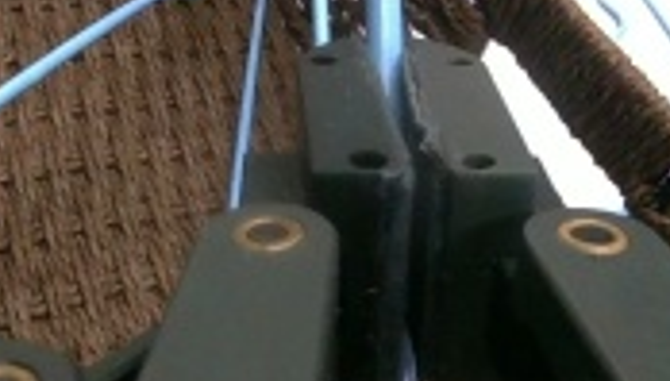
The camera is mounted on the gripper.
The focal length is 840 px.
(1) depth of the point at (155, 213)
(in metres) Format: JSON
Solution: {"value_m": 0.285}
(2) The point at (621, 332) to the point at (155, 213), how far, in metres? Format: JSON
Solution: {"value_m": 0.234}
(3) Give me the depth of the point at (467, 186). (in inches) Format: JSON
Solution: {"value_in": 3.4}
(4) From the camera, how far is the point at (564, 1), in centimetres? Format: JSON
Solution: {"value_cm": 25.1}
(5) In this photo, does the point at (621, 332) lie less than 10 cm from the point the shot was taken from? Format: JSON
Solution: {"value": true}
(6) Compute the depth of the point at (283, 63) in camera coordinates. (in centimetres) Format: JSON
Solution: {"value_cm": 35.6}
